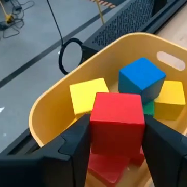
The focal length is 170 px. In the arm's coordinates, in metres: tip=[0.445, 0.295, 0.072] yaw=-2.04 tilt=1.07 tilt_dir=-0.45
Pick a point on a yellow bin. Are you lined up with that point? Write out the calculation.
Yellow bin: at (49, 111)
Where the gripper would land, going straight down: (115, 124)
Gap right in the image: about -0.053 m
Gap up in the image: about 0.025 m
Image right, in the arm's axes = (cos(yaw), sin(yaw)) = (cos(-2.04), sin(-2.04)) = (-0.452, -0.892)
Image up, in the arm's axes = (-sin(yaw), cos(yaw)) = (0.892, -0.452)
Move = gap right * image right + gap up * image up = -0.053 * (-0.452, -0.892) + 0.025 * (0.892, -0.452) = (0.046, 0.036) m
New position = tip + move = (0.445, 0.295) + (0.046, 0.036) = (0.491, 0.331) m
Length of the move = sqrt(0.046^2 + 0.036^2) = 0.058 m
Lined up (within 0.02 m)? 0.058 >= 0.02, so no
